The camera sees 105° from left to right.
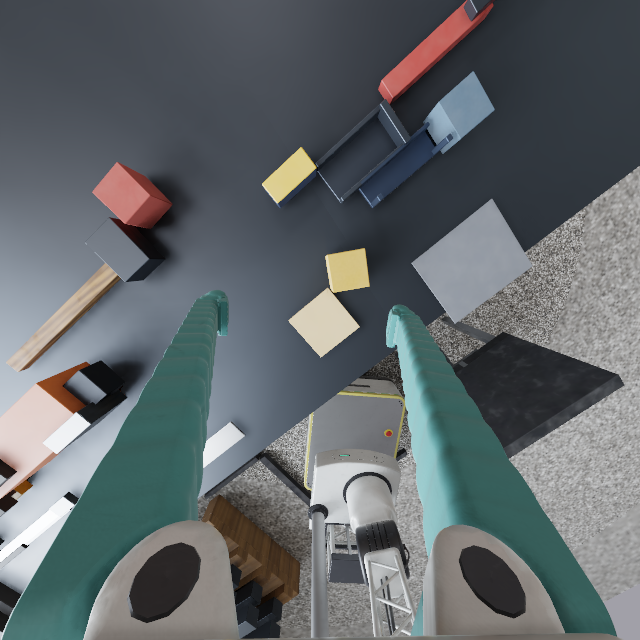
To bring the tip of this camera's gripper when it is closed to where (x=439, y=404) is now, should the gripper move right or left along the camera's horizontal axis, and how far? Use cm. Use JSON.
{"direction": "right", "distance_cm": 6.2}

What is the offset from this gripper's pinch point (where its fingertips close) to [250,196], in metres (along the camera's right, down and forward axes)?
(-0.146, -0.277, 0.257)

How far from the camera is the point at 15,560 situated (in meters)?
0.79

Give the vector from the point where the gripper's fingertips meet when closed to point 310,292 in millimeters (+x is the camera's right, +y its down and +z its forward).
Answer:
(-11, -64, 310)

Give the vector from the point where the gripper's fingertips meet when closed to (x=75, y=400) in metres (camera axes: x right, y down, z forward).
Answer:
(-0.547, 0.189, 0.258)

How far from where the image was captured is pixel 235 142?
535 millimetres

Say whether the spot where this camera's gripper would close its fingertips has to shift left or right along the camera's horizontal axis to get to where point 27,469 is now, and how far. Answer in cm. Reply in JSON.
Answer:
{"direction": "left", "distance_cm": 66.9}

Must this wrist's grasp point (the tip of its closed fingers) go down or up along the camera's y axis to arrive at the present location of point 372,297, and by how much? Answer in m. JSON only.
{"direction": "up", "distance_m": 0.052}

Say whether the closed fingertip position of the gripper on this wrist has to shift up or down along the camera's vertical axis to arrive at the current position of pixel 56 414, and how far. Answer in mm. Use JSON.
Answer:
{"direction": "down", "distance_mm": 213}

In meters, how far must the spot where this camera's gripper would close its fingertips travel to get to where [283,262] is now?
0.33

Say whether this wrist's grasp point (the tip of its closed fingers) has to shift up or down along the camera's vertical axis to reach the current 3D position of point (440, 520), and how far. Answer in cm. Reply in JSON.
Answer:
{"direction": "down", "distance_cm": 5.9}

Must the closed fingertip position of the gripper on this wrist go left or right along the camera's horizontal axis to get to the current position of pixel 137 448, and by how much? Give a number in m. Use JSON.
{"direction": "left", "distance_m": 0.037}

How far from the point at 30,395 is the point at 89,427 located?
13.1cm

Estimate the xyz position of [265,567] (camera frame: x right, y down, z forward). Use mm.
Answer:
(-377, 1711, 1695)

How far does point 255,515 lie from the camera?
1831 millimetres

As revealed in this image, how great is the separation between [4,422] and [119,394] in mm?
206

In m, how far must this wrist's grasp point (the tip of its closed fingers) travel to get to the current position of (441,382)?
0.20

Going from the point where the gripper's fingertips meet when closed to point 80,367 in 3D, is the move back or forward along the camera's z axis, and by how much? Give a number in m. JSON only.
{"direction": "forward", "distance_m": 0.314}

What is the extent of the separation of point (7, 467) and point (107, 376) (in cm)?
28.9

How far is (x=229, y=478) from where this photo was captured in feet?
5.55
